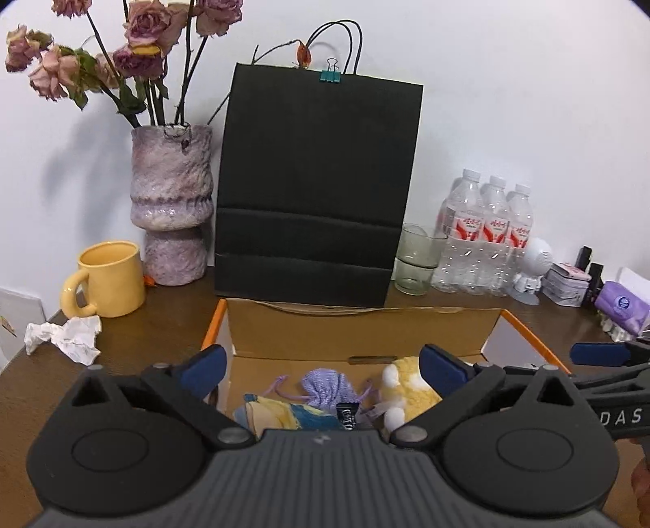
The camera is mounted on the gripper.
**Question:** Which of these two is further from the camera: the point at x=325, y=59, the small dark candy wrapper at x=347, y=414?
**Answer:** The point at x=325, y=59

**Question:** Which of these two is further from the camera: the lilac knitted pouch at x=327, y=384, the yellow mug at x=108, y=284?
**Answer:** The yellow mug

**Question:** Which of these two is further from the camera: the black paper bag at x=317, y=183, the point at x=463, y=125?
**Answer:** The point at x=463, y=125

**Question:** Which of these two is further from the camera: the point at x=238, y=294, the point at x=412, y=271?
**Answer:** The point at x=412, y=271

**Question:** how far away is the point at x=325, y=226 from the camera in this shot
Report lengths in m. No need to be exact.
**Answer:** Approx. 0.41 m

